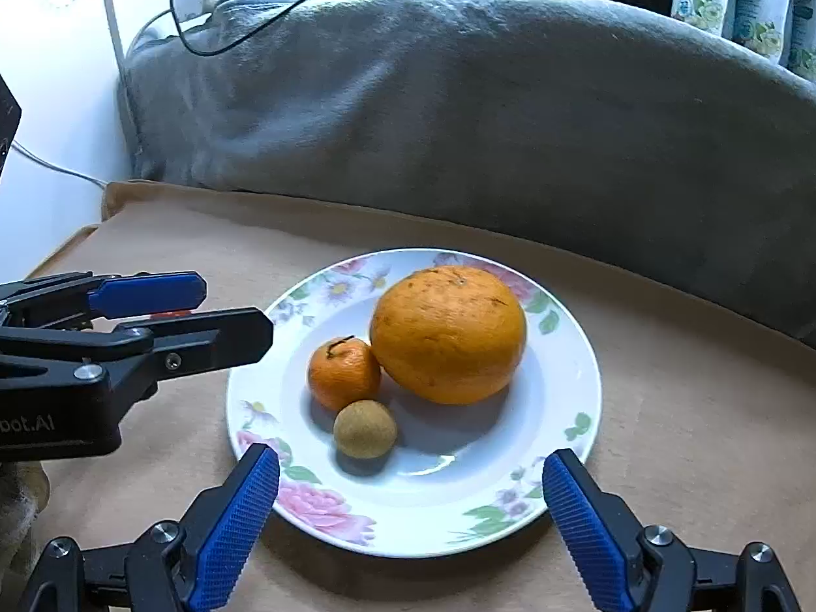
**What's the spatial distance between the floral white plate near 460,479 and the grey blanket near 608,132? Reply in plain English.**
approx 20.2 cm

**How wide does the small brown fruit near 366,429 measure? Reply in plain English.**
It's about 2.8 cm across.

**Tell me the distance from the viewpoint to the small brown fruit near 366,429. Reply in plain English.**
17.1 cm.

